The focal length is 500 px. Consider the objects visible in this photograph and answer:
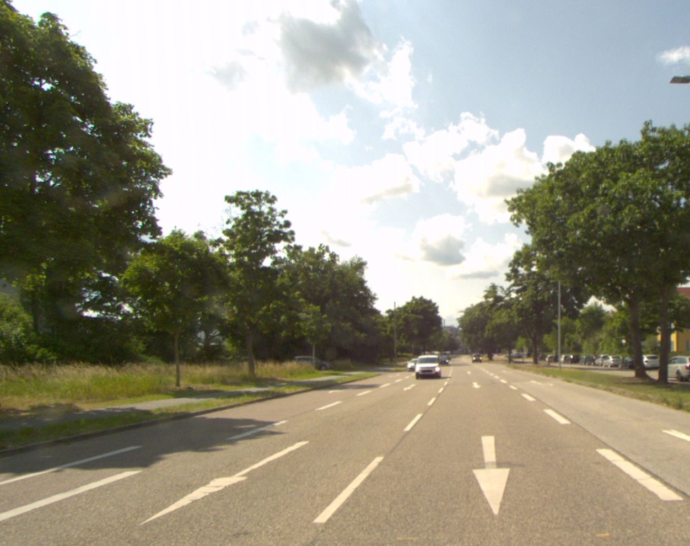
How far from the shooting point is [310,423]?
45.7 feet

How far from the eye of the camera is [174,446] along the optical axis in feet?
37.1

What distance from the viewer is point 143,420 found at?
15863mm

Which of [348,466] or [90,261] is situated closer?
[348,466]

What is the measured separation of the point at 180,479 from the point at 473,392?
1487 cm

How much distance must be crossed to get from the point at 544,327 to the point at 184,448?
46.2m

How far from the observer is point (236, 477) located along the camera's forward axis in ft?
25.4

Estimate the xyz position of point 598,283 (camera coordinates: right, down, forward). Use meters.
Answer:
(11.30, 0.25, 20.66)

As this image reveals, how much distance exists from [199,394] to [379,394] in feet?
26.0

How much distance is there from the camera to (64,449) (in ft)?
37.8

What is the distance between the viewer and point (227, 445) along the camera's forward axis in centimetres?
1090

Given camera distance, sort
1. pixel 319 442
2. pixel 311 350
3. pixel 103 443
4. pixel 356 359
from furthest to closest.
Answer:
pixel 356 359 > pixel 311 350 > pixel 103 443 > pixel 319 442

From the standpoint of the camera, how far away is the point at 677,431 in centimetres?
857

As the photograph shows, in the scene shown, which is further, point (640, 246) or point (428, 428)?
point (640, 246)

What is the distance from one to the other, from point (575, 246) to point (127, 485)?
16917 millimetres

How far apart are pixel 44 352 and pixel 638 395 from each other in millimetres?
32994

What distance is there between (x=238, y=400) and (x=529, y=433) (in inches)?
571

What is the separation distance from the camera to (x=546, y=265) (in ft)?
78.5

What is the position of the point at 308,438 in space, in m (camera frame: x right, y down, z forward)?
(-0.73, 3.61, 11.10)

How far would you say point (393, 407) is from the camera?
16.5m

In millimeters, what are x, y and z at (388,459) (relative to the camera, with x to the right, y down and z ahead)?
(747, 3105, 8151)

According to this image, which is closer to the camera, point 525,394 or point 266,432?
point 266,432

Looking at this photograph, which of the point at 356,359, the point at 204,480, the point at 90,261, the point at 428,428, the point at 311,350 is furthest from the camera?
the point at 356,359
